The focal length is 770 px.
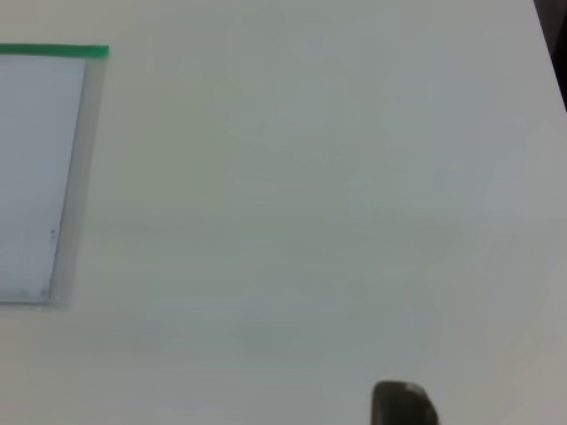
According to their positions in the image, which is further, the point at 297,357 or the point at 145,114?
the point at 145,114

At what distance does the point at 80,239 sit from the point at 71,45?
18.0cm

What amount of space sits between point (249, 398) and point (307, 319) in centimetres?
6.7

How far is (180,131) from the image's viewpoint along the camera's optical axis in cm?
58.0

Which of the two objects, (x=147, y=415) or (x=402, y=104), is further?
(x=402, y=104)

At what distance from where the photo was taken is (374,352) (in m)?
0.502

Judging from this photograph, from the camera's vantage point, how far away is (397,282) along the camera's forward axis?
1.737 feet

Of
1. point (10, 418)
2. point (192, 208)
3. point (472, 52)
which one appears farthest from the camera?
point (472, 52)

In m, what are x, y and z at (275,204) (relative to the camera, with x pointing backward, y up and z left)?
(-0.553, 0.005, 0.005)

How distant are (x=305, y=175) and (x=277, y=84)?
88 millimetres

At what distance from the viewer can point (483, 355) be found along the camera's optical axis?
50.7 centimetres

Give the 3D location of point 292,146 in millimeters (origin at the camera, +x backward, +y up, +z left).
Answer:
(-581, 50, -7)

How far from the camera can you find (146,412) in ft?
1.538

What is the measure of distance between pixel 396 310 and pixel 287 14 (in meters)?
0.275

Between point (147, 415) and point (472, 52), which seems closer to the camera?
point (147, 415)

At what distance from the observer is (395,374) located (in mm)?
496

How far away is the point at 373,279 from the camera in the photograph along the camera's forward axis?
1.736 feet

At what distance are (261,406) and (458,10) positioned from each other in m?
0.382

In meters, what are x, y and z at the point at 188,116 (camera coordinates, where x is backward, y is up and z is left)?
(-0.588, 0.074, 0.073)

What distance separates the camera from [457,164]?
1.918ft

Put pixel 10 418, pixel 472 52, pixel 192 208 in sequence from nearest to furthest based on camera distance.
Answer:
1. pixel 10 418
2. pixel 192 208
3. pixel 472 52

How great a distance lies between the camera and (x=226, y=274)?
52.1 centimetres

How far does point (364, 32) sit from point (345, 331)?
26.8 cm
